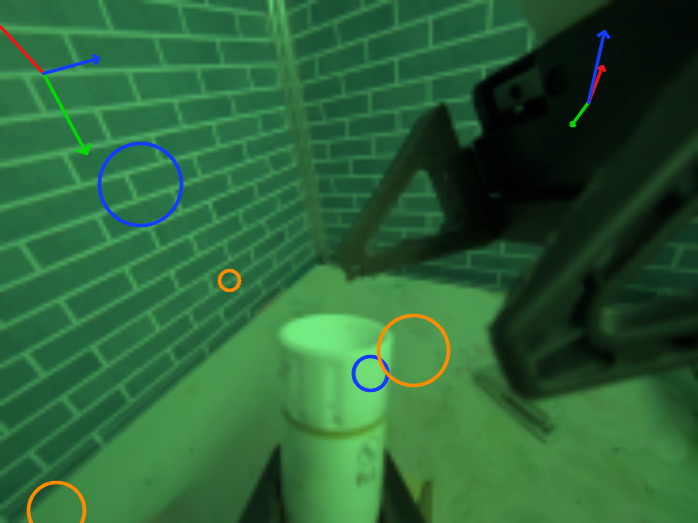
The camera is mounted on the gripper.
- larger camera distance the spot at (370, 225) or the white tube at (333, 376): spot at (370, 225)
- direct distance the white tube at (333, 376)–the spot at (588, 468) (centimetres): 42.8
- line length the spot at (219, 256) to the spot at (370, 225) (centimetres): 54.6
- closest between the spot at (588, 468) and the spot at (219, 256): spot at (588, 468)
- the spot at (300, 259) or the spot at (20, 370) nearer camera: spot at (20, 370)
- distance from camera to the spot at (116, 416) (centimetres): 45.2
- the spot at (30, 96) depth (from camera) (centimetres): 34.8
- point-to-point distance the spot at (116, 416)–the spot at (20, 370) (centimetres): 15.9
